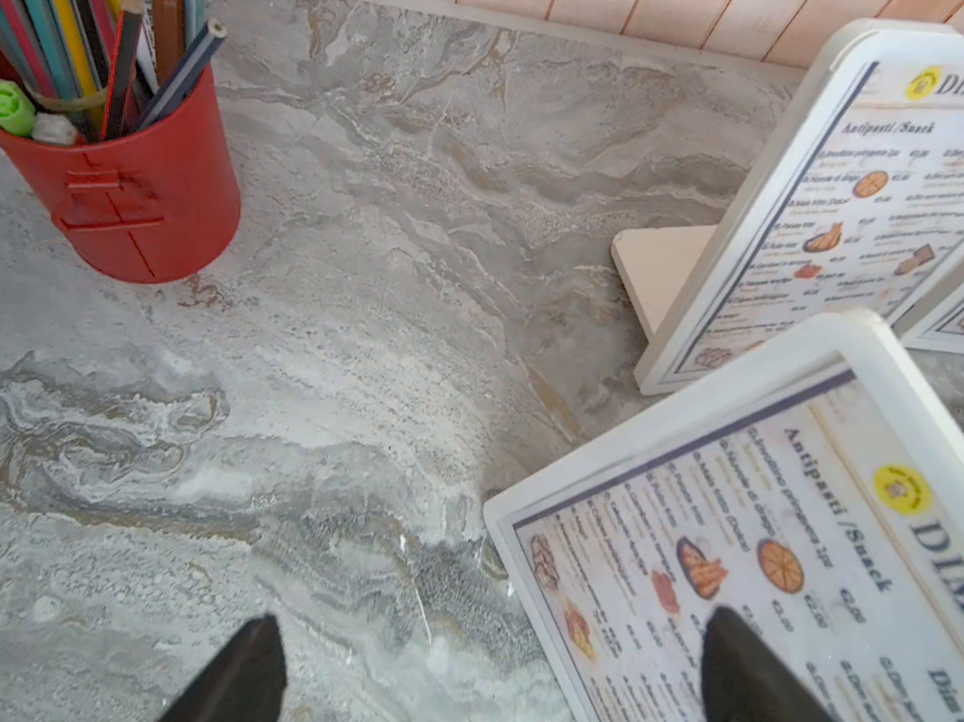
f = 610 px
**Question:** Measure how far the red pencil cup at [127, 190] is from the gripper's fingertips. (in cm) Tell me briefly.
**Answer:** About 23.9 cm.

